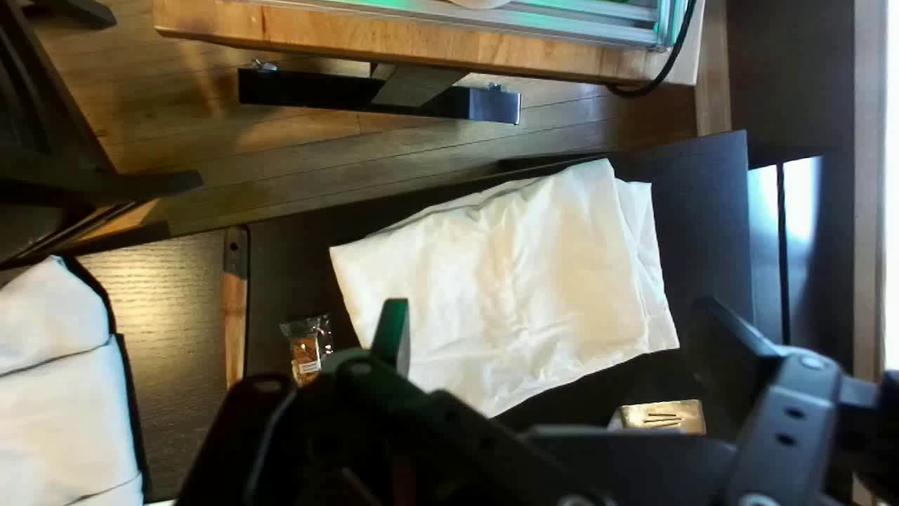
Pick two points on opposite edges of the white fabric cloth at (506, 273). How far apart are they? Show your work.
Real size ≈ 24.5 cm
Edge pixels: (480, 193), (546, 390)
Size in pixels = sqrt((546 - 480)^2 + (390 - 193)^2) = 208 px
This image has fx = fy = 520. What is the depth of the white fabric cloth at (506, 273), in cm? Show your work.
Depth = focal length * real size / size in pixels = 520 * 24.5 / 208 = 61.2 cm
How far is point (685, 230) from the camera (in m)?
0.657
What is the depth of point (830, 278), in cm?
117.3
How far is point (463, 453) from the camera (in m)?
0.084
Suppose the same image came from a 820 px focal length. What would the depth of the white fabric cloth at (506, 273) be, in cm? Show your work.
Depth = focal length * real size / size in pixels = 820 * 24.5 / 208 = 96.6 cm
